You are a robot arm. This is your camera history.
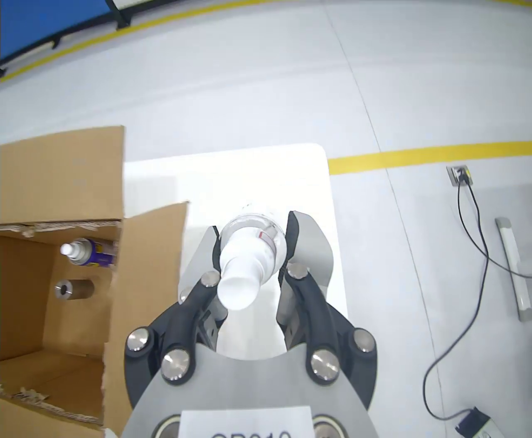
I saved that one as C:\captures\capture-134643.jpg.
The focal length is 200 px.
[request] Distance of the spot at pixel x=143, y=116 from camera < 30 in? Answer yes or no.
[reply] No
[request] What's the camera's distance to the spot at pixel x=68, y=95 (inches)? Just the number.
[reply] 55.6
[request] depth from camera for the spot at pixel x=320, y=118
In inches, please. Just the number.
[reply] 44.9
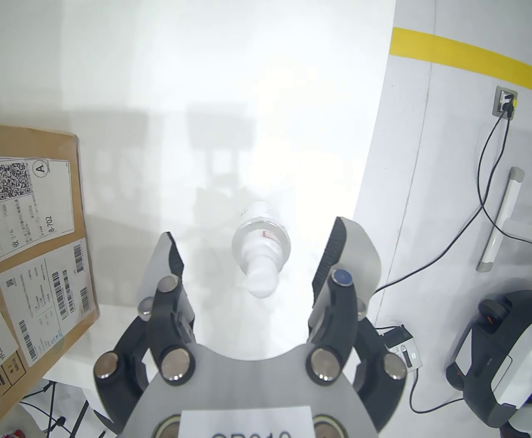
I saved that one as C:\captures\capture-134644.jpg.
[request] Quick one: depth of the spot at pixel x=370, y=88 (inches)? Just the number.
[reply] 7.3
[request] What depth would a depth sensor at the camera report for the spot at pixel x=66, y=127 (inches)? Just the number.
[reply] 7.6
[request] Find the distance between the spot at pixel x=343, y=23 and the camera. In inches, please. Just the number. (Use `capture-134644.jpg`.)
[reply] 6.7
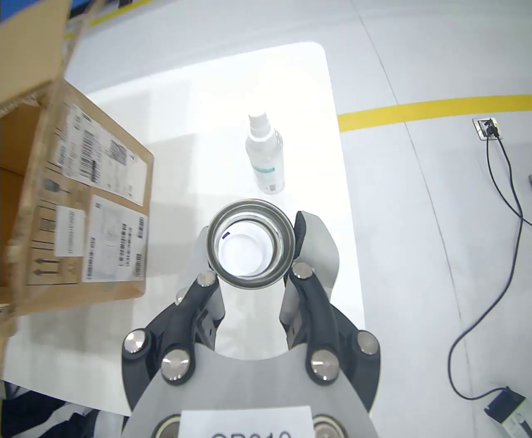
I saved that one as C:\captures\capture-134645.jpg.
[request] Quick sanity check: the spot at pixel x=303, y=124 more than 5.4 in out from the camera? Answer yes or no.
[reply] Yes
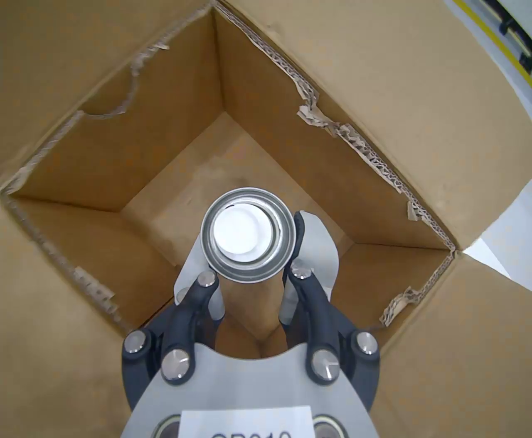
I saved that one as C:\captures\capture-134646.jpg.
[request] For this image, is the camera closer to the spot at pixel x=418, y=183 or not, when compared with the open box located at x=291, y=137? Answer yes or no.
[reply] Yes
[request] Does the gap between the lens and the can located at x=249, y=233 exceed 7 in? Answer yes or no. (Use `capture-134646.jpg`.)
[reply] No
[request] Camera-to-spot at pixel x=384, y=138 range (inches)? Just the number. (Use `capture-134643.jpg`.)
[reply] 42.2
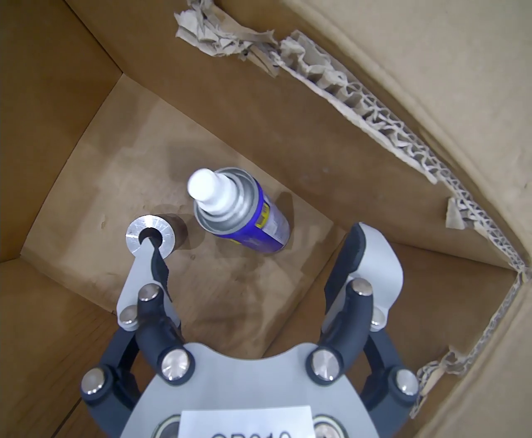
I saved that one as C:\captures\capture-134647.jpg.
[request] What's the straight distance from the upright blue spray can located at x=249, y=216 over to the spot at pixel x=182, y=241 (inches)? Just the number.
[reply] 4.1
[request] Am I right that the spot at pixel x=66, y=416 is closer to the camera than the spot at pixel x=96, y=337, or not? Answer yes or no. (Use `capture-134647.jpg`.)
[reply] Yes
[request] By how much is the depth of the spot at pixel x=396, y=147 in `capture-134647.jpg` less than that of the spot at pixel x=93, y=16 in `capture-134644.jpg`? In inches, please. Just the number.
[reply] 3.8
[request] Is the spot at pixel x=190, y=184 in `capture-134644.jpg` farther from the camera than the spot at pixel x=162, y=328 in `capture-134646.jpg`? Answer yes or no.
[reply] Yes
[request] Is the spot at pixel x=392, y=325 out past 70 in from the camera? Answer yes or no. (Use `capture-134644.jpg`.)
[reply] No
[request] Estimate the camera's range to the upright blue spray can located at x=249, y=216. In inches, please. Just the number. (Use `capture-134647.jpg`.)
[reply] 4.5
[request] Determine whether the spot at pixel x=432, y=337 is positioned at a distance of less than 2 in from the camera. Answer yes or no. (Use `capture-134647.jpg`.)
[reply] No
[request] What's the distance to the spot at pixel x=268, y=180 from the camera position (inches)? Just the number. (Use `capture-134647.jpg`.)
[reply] 8.5
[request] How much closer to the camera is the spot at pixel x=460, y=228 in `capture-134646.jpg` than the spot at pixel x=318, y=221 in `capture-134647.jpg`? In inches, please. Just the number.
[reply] 2.5
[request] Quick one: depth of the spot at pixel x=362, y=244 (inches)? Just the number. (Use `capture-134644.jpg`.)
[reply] 3.5
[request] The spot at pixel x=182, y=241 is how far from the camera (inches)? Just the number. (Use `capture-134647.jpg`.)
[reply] 7.5
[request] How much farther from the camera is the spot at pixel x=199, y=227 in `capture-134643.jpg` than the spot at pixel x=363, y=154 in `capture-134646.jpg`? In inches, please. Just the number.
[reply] 8.9
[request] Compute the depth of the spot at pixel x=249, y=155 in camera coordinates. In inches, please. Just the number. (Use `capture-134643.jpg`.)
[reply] 16.7
